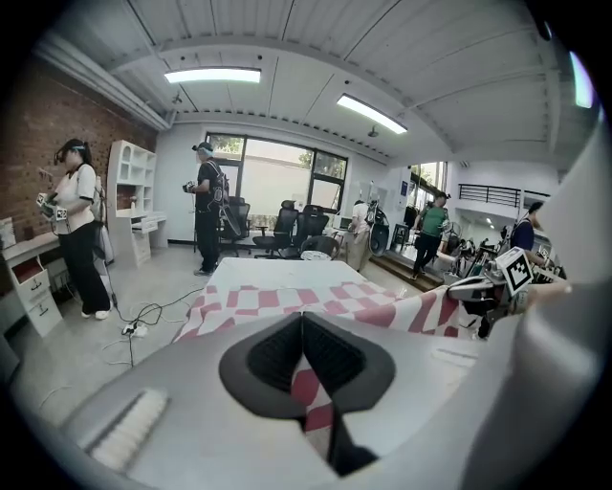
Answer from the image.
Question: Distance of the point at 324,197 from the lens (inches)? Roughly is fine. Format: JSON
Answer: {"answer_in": 147}

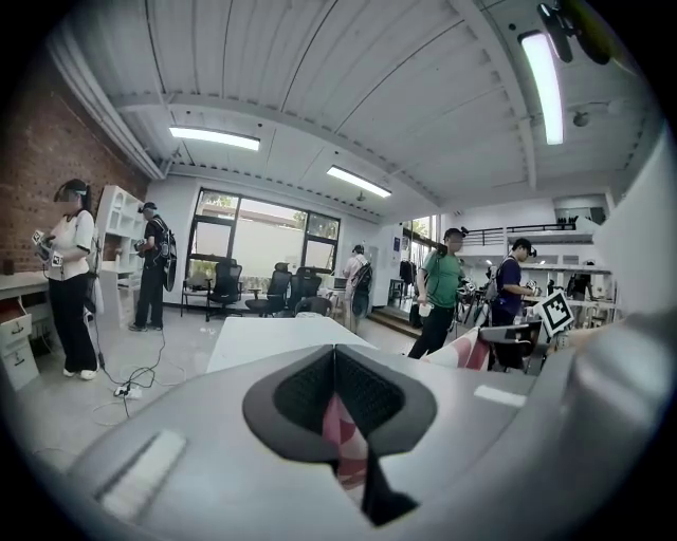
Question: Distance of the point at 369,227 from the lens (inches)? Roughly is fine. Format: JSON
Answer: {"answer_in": 186}

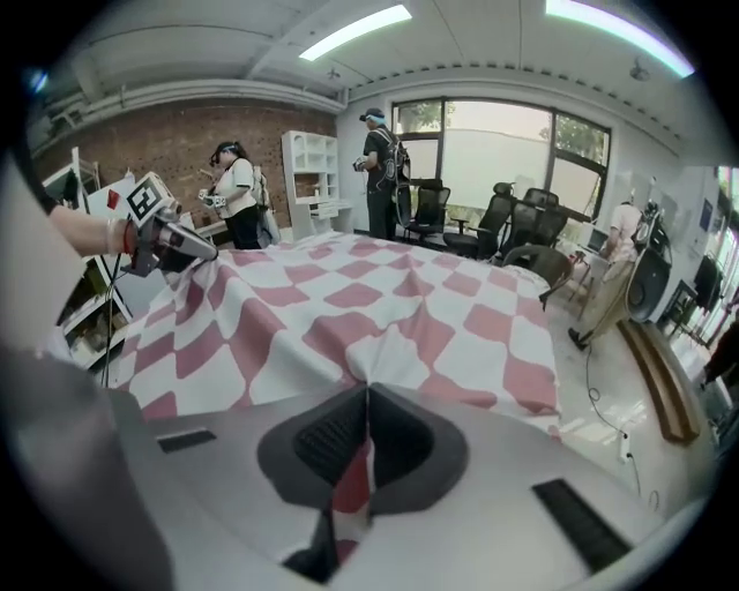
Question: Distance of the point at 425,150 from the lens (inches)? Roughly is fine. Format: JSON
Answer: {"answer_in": 94}

